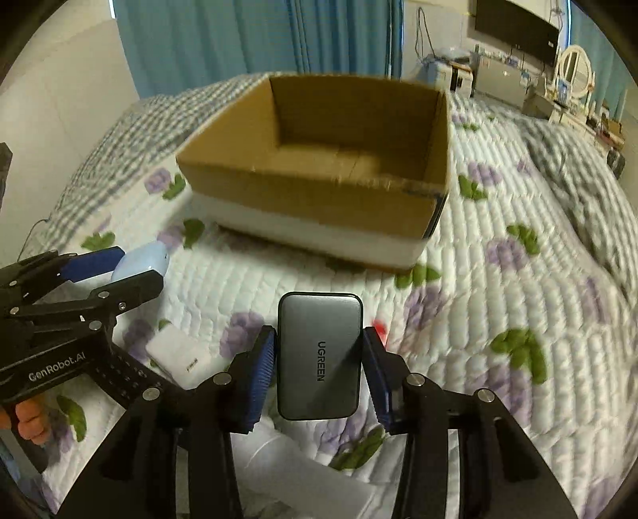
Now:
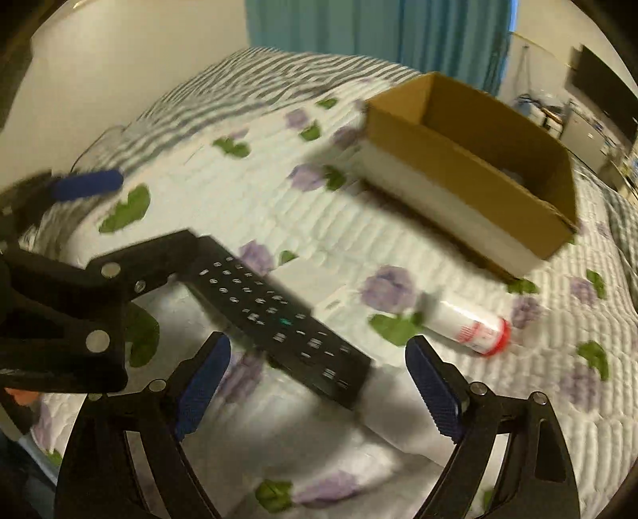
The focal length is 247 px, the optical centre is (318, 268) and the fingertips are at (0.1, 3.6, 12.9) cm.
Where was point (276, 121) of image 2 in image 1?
[138, 193]
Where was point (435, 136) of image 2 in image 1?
[233, 167]
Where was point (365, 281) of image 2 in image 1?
[223, 332]
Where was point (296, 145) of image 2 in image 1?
[161, 208]
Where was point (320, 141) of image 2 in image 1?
[183, 194]
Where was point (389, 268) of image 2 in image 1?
[238, 315]
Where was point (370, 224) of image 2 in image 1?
[220, 272]
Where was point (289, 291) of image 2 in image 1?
[160, 360]
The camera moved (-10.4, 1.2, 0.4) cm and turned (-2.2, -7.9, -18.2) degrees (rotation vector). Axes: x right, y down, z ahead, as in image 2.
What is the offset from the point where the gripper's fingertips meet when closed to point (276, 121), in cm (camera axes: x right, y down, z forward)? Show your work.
Match in image 1: (138, 193)
Lens distortion: too large to triangulate
Depth by eye ≈ 25.9 cm
Right of the camera ≈ -5.1 cm
Down from the camera ≈ -17.8 cm
From the fingertips = (right, down, depth) − fingertips = (-5.1, -17.8, 25.9) − (0.1, 3.6, 12.9) = (-5.2, -21.4, 13.0) cm
Would closing now pinch that exact spot? no
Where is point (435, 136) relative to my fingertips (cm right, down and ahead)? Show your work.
Match in image 1: (233, 167)
Lens distortion: too large to triangulate
Depth by eye ≈ 15.6 cm
Right of the camera ≈ 9.1 cm
Down from the camera ≈ -10.2 cm
From the fingertips = (right, down, depth) − fingertips = (9.1, -10.2, 15.6) − (0.1, 3.6, 12.9) = (9.0, -13.8, 2.7) cm
Would closing now pinch that exact spot? no
